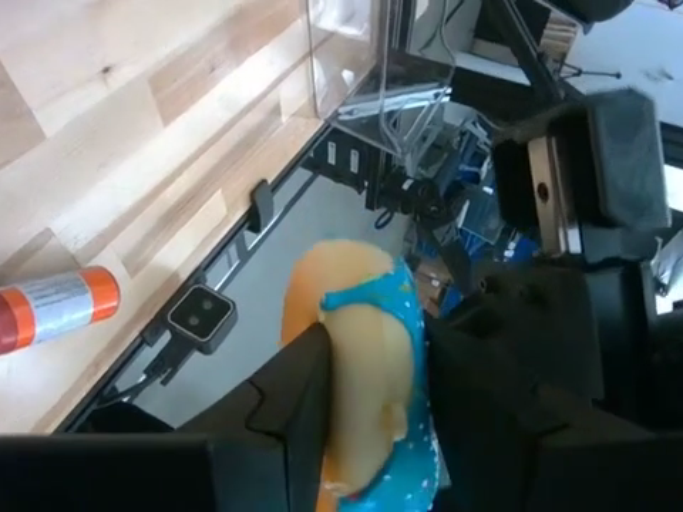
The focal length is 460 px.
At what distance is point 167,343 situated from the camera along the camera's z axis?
1.269 feet

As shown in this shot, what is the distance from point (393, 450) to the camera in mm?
98

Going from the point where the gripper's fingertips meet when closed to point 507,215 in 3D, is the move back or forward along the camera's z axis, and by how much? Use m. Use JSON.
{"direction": "forward", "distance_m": 0.046}

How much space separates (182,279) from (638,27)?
487.1 cm

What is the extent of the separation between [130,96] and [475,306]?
0.807 ft

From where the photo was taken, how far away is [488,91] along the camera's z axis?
1.949ft

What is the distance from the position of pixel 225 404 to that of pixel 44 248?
25.6 cm

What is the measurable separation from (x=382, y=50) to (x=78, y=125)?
456 mm

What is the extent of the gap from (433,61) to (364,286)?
57.8 cm

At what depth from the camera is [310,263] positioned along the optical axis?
112 mm

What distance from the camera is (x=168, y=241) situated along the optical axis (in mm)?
369

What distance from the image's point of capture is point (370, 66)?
611 millimetres

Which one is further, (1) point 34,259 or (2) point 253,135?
(2) point 253,135

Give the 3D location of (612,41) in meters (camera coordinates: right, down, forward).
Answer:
(2.451, -1.937, 4.167)

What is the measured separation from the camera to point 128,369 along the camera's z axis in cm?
38.1

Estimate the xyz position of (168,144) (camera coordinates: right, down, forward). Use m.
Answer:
(-0.123, -0.079, 0.326)

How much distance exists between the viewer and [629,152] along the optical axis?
104 millimetres

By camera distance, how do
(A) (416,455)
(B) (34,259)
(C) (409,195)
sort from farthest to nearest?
(C) (409,195) > (B) (34,259) > (A) (416,455)

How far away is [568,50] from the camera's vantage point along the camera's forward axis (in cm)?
441.8

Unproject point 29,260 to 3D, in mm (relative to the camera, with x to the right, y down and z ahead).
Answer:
(-179, 3, 260)

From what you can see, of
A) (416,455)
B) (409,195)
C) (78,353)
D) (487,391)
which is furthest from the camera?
(409,195)

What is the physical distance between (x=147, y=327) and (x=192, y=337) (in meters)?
0.041

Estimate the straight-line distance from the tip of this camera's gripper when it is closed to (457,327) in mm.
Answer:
46

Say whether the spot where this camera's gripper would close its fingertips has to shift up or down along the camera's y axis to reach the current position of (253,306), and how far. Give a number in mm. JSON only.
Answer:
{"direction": "down", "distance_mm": 280}

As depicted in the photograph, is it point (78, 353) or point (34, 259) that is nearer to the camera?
point (34, 259)

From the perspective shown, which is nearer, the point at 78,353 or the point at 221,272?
the point at 78,353

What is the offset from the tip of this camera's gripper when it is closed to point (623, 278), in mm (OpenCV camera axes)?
(63, -15, 9)
